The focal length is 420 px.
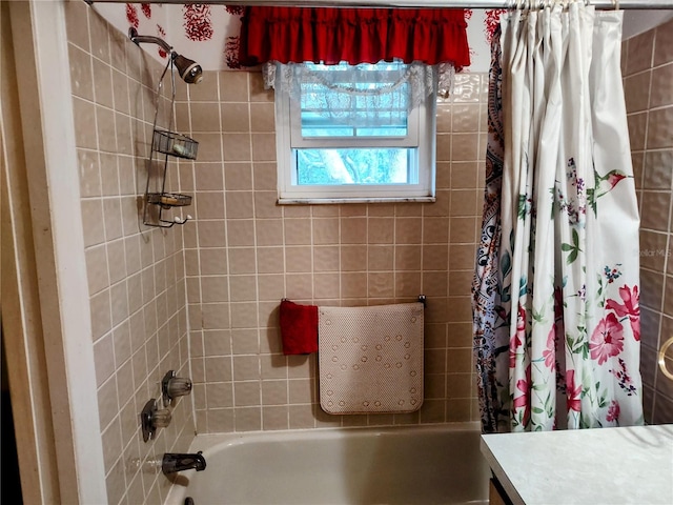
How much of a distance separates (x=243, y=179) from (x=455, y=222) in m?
0.92

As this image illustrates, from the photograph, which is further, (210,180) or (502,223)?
(210,180)

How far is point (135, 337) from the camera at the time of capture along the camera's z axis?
1238 millimetres

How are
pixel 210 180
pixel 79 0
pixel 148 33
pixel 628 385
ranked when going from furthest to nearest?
1. pixel 210 180
2. pixel 148 33
3. pixel 628 385
4. pixel 79 0

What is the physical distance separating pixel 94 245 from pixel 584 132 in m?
1.23

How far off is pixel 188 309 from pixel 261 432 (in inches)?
25.2

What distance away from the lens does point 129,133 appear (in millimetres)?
1229

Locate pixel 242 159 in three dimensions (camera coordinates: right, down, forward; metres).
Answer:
(-0.38, -0.38, 1.70)

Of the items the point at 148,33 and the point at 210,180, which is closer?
the point at 148,33

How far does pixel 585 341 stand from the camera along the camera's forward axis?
3.52 feet

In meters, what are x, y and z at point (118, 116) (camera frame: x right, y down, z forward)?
(-0.60, -0.38, 1.15)

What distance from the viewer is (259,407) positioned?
186cm

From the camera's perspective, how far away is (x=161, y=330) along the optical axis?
147cm

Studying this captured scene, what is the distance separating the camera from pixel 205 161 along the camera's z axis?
1.69 meters

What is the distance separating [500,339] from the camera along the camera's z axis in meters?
1.17

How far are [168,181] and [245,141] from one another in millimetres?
339

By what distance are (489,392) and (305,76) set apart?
1340mm

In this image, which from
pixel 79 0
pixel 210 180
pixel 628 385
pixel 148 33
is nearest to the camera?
pixel 79 0

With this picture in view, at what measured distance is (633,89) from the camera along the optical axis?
1.22 m

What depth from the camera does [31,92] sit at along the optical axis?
0.80 meters

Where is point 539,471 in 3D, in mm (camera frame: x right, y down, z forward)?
(446, 480, 912)

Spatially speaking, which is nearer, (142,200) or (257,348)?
(142,200)

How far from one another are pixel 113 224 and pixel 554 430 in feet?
4.26
